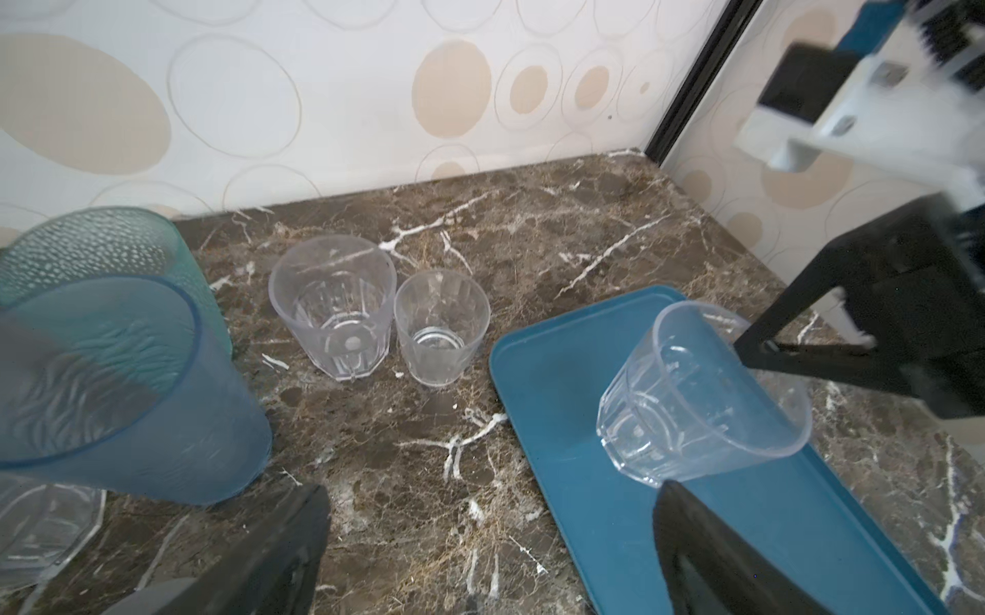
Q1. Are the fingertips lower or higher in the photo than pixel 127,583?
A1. higher

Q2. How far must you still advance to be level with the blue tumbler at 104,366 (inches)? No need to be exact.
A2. 4 inches

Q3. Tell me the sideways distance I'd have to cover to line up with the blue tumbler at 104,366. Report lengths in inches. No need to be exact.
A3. 8 inches left

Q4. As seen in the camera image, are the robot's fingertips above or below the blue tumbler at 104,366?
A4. below

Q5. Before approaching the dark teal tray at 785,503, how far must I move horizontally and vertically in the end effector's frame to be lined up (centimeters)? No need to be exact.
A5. 26 centimeters right, 20 centimeters down

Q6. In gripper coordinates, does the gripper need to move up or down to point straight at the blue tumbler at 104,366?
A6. down

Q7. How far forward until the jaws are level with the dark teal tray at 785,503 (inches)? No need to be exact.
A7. 5 inches

